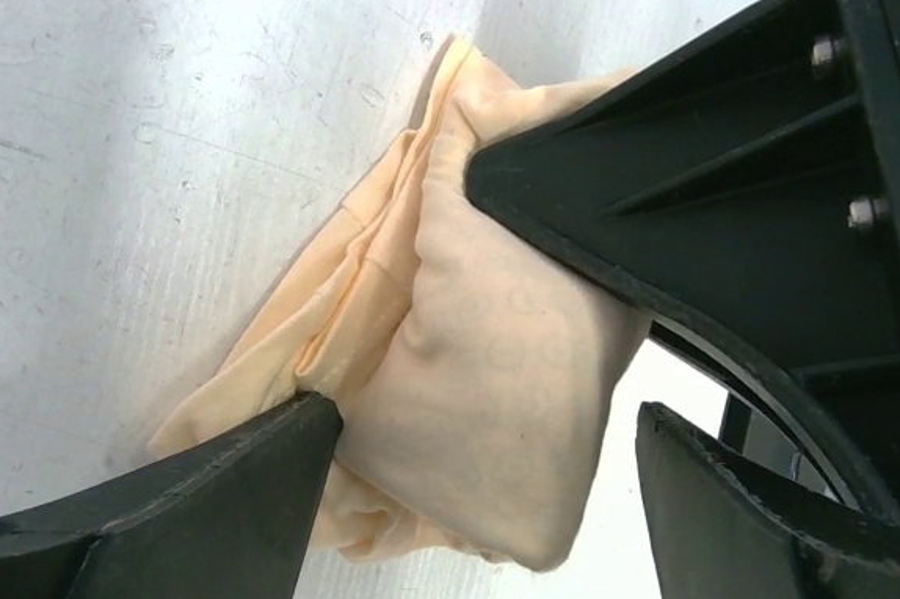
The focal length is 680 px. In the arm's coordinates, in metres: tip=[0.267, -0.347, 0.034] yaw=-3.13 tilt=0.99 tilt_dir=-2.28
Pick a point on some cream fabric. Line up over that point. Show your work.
Cream fabric: at (464, 347)
Spot straight below the gripper: (473, 413)
Offset right in the image: about -0.011 m
Offset up in the image: about 0.018 m
Image right, in the arm's axes = (cos(yaw), sin(yaw)) = (cos(-3.13), sin(-3.13)) = (-1.000, -0.012)
Image up, in the arm's axes = (-sin(yaw), cos(yaw)) = (0.012, -1.000)
Move = offset right * image right + offset up * image up = -0.011 * (-1.000, -0.012) + 0.018 * (0.012, -1.000) = (0.011, -0.018) m
New position = tip + move = (0.267, -0.347) + (0.011, -0.018) = (0.278, -0.365) m
Distance to move = sqrt(0.011^2 + (-0.018)^2) = 0.021 m
Lined up already (within 0.02 m)? 0.021 >= 0.02, so no
